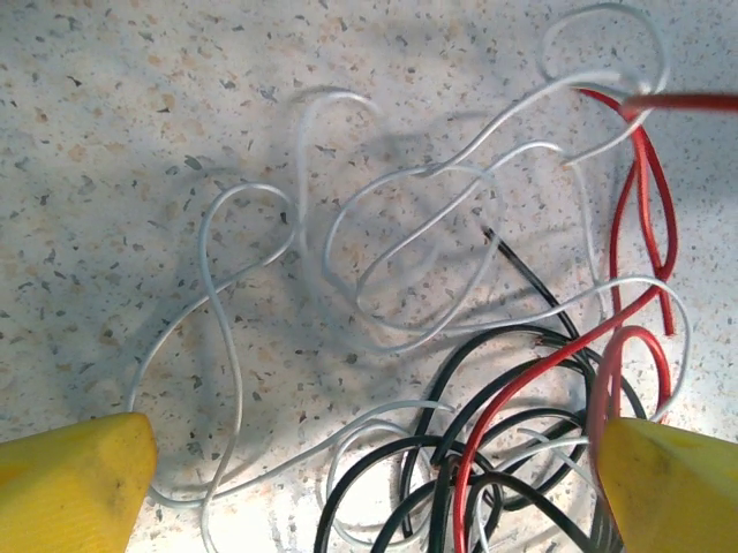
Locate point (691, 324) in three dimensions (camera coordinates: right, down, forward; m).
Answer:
(0.152, 0.023, 0.210)

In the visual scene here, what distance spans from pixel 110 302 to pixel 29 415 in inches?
1.25

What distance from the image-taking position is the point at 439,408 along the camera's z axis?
150 millimetres

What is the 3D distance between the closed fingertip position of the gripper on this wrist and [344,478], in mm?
34

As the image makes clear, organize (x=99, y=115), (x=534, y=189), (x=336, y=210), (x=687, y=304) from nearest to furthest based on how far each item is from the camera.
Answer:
(x=99, y=115) < (x=336, y=210) < (x=534, y=189) < (x=687, y=304)

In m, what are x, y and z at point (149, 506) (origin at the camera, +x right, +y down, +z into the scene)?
(-0.057, 0.060, 0.116)

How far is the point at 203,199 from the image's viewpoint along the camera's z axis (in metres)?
0.126

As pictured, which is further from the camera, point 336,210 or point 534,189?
point 534,189

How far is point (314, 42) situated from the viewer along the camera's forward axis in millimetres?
142

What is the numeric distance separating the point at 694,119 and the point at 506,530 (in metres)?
0.213

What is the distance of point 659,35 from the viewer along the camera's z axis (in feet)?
0.699

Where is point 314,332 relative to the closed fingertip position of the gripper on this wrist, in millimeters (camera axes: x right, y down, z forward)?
(-18, -17, 44)

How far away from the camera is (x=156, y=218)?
121 millimetres

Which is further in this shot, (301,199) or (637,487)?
(301,199)

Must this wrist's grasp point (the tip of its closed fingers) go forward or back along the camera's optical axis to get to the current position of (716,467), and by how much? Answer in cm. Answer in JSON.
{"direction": "back", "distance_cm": 2.4}

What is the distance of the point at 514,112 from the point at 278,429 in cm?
14.4

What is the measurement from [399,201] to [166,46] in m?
0.082

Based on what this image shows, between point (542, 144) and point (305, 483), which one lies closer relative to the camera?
point (305, 483)

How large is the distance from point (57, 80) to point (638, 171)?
0.716 ft

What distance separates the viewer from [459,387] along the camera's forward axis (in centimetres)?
15.6

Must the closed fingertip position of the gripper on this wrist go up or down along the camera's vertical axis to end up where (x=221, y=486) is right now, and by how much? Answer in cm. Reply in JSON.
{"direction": "down", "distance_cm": 2.4}

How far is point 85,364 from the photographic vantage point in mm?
112

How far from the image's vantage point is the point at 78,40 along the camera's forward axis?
0.116m

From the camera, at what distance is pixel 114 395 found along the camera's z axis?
0.114 meters

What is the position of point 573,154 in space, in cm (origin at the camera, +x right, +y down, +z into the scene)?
(8.5, -5.0, 18.6)

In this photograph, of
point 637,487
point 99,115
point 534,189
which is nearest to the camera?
point 637,487
